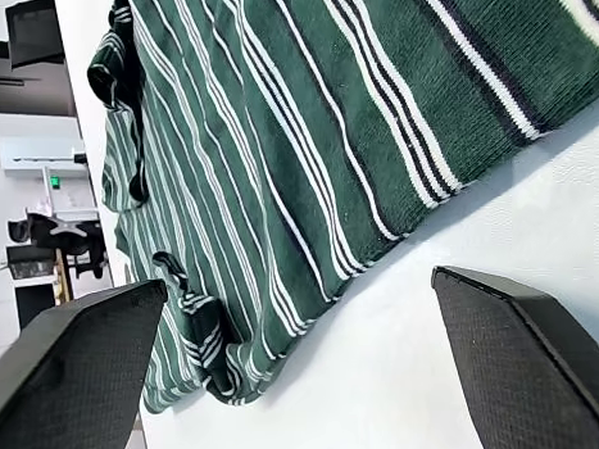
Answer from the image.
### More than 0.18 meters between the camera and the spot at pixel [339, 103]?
Nope

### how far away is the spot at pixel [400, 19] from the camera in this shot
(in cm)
10.2 centimeters

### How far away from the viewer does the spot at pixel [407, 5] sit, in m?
0.101 meters

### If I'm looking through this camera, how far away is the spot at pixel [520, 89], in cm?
8.4 centimeters

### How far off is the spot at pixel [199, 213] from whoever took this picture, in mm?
236 millimeters

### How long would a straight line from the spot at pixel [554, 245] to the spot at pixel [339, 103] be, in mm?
70 millimeters

